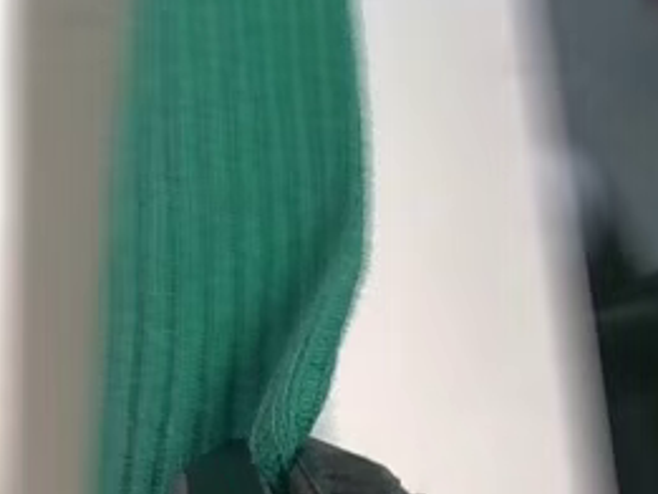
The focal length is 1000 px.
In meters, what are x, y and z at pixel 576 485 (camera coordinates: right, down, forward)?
(0.043, 0.042, 0.179)

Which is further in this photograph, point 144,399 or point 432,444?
point 432,444

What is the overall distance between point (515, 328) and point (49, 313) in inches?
3.62

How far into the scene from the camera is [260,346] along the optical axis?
0.345 feet

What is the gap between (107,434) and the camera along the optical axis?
11.3 cm

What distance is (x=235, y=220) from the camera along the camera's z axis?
112 mm

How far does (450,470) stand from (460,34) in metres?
0.101

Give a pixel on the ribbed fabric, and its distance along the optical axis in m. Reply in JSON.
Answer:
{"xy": [230, 223], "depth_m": 0.111}

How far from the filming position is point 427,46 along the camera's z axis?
0.705ft

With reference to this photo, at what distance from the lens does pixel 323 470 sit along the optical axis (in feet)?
0.268

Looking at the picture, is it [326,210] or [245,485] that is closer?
[245,485]

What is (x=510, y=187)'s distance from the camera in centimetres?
20.8

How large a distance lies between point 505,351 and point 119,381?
92mm

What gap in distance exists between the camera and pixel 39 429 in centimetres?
12.4

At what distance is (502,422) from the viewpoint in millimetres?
176

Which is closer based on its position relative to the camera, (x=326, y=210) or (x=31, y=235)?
(x=326, y=210)

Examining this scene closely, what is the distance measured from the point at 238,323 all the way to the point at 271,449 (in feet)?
0.074

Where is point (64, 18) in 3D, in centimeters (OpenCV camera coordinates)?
(-4.3, -3.7, 16.2)
